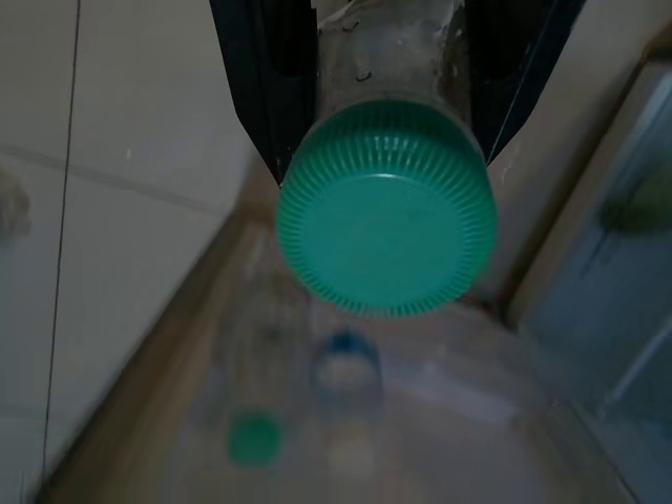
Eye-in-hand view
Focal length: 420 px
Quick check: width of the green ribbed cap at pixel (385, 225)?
~34 mm
